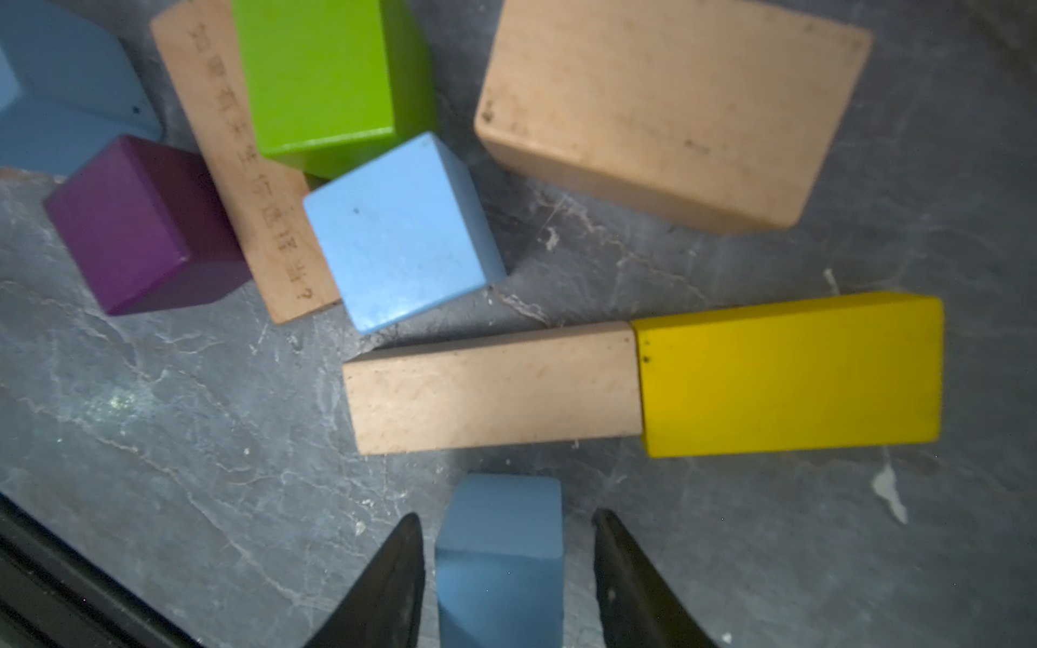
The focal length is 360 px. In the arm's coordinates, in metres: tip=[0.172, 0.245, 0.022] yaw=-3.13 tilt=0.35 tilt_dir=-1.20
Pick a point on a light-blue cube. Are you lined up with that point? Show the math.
Light-blue cube: at (498, 543)
Going straight down, the gripper lands at: (509, 529)
Gap right in the image: about -0.001 m
Gap up in the image: about 0.004 m
Image right, in the arm's axes = (cos(yaw), sin(yaw)) = (cos(-3.13), sin(-3.13)) = (-1.000, -0.012)
Image up, in the arm's axes = (-sin(yaw), cos(yaw)) = (0.012, -1.000)
Move = gap right * image right + gap up * image up = -0.001 * (-1.000, -0.012) + 0.004 * (0.012, -1.000) = (0.001, -0.004) m
Goal = tip + move = (0.172, 0.245) + (0.001, -0.004) = (0.173, 0.241) m
Distance to move = sqrt(0.001^2 + (-0.004)^2) = 0.004 m
Lined up (within 0.02 m)? 0.004 < 0.02, so yes
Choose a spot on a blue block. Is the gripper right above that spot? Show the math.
Blue block: at (397, 219)
Going straight down, the gripper lands at: (509, 529)
Gap right in the image: about -0.020 m
Gap up in the image: about 0.072 m
Image right, in the arm's axes = (cos(yaw), sin(yaw)) = (cos(-3.13), sin(-3.13)) = (-1.000, -0.012)
Image up, in the arm's axes = (-sin(yaw), cos(yaw)) = (0.012, -1.000)
Move = gap right * image right + gap up * image up = -0.020 * (-1.000, -0.012) + 0.072 * (0.012, -1.000) = (0.021, -0.072) m
Goal = tip + move = (0.172, 0.245) + (0.021, -0.072) = (0.193, 0.173) m
Distance to move = sqrt(0.021^2 + (-0.072)^2) = 0.075 m
Lined up (within 0.02 m)? 0.075 >= 0.02, so no
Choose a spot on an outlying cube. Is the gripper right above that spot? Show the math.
Outlying cube: at (138, 217)
Going straight down, the gripper lands at: (509, 529)
Gap right in the image: about -0.081 m
Gap up in the image: about 0.074 m
Image right, in the arm's axes = (cos(yaw), sin(yaw)) = (cos(-3.13), sin(-3.13)) = (-1.000, -0.012)
Image up, in the arm's axes = (-sin(yaw), cos(yaw)) = (0.012, -1.000)
Move = gap right * image right + gap up * image up = -0.081 * (-1.000, -0.012) + 0.074 * (0.012, -1.000) = (0.082, -0.073) m
Goal = tip + move = (0.172, 0.245) + (0.082, -0.073) = (0.254, 0.172) m
Distance to move = sqrt(0.082^2 + (-0.073)^2) = 0.110 m
Lined up (within 0.02 m)? 0.110 >= 0.02, so no
